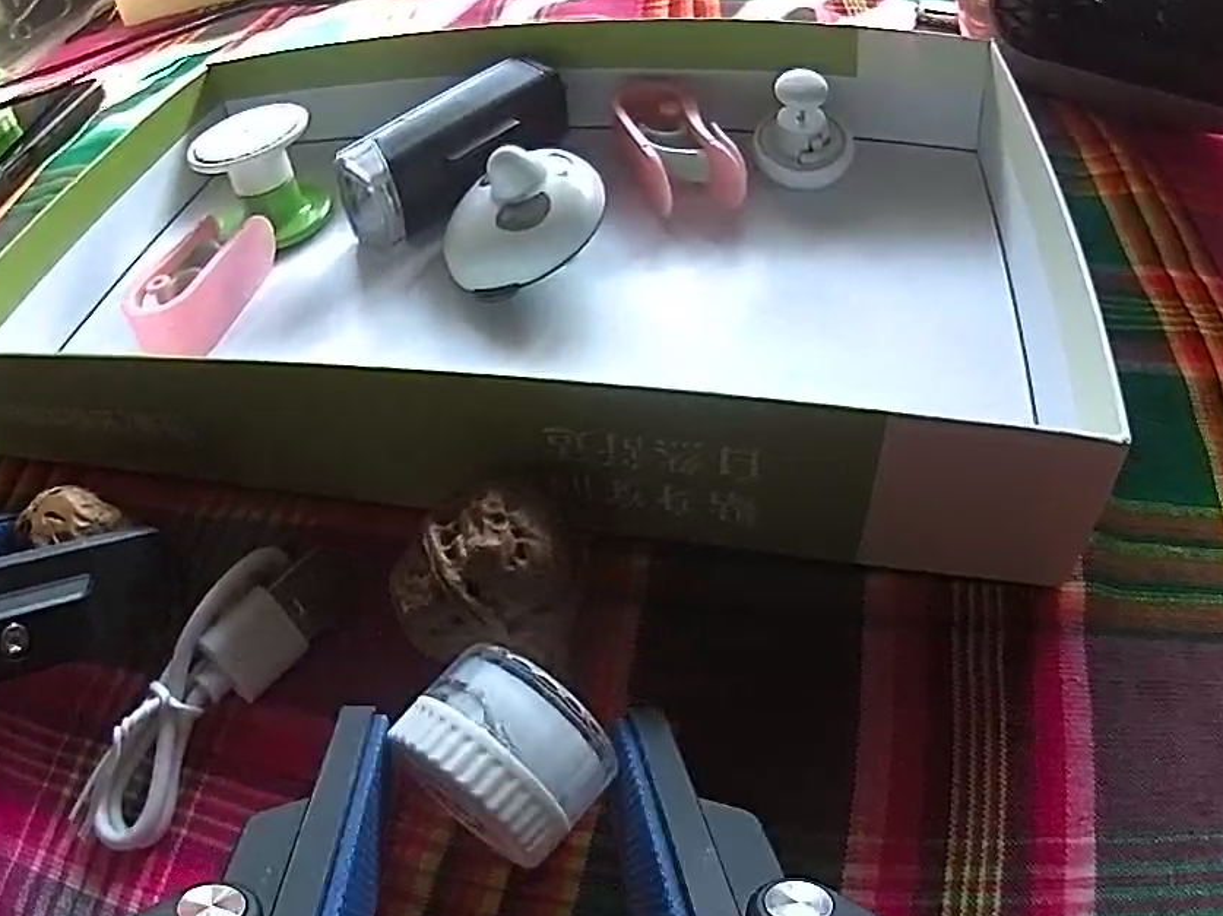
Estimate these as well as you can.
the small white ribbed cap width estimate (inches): 1
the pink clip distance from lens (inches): 8
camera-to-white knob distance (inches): 7
